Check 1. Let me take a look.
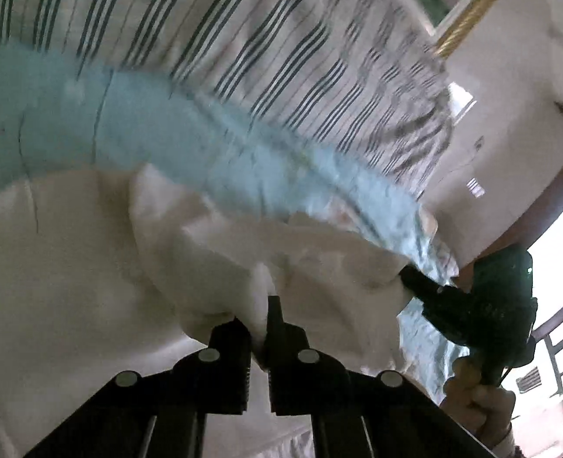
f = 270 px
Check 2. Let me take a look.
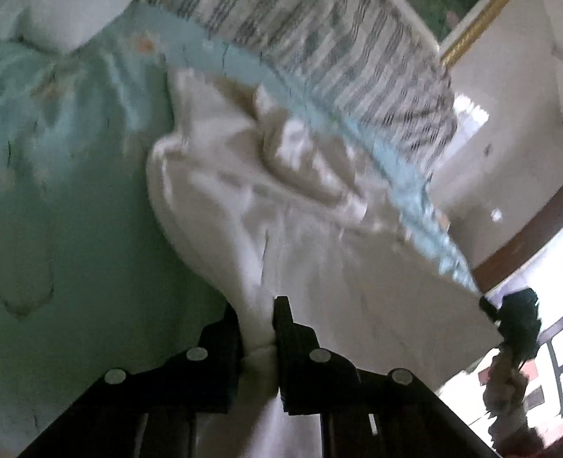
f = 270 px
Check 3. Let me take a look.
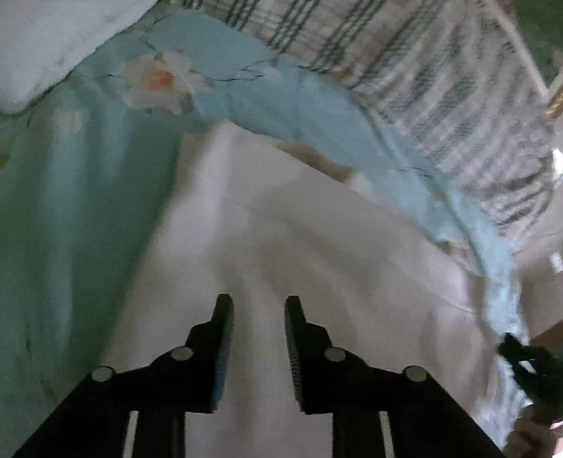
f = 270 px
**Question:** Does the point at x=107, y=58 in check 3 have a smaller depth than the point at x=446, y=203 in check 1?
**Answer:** Yes

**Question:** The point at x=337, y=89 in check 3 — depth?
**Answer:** Around 391 mm

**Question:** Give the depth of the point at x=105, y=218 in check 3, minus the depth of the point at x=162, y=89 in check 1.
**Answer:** -171 mm

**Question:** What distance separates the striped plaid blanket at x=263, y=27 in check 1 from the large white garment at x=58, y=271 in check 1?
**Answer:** Around 387 mm

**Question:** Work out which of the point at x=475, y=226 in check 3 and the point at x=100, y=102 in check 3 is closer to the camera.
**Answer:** The point at x=100, y=102 in check 3

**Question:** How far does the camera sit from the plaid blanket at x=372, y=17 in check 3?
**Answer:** Around 301 mm

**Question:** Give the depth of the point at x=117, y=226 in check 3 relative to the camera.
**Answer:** Around 141 mm

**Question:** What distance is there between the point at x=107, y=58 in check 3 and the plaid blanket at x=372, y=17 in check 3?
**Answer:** Around 368 mm

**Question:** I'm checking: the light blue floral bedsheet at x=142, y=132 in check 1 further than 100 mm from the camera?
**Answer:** Yes

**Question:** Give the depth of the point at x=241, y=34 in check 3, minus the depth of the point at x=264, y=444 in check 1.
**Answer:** 160 mm

